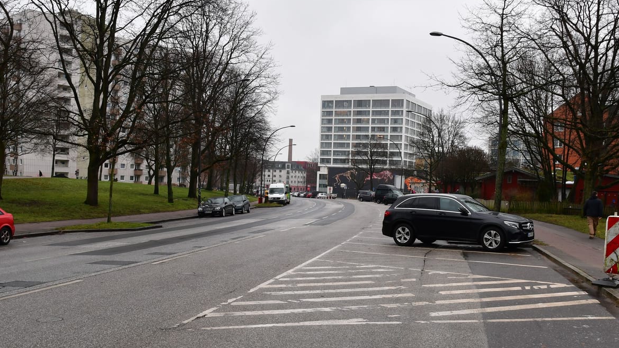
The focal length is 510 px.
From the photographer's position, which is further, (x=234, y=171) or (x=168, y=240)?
(x=234, y=171)

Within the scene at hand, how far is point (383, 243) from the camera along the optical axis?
692 inches

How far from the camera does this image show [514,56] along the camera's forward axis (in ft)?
80.4

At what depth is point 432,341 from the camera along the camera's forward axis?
5.77 meters

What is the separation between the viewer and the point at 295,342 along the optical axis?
5.58 metres

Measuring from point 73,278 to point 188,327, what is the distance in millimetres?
4363

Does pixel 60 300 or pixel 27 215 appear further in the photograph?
pixel 27 215

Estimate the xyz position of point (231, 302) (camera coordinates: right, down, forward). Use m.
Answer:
(-1.15, 1.89, 7.53)

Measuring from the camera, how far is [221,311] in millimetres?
6917

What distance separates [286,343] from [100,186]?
52505 mm

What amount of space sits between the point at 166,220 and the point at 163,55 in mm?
9407

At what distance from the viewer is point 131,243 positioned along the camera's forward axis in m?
16.4

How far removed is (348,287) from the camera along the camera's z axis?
29.7 ft

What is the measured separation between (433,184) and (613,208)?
4297 cm

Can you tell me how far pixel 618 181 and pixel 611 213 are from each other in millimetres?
3396

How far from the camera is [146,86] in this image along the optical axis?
31.4 metres

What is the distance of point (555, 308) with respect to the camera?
308 inches

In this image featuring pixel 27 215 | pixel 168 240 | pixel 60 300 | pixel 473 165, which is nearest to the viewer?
pixel 60 300

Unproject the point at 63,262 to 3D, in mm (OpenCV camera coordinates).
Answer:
(-5624, 2034, 11568)

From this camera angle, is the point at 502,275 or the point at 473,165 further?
the point at 473,165

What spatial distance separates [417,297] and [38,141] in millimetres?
53178

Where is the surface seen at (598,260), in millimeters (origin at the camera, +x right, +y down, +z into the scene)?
(7487, 2242, 13562)

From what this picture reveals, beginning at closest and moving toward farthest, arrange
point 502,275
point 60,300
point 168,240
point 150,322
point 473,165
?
1. point 150,322
2. point 60,300
3. point 502,275
4. point 168,240
5. point 473,165
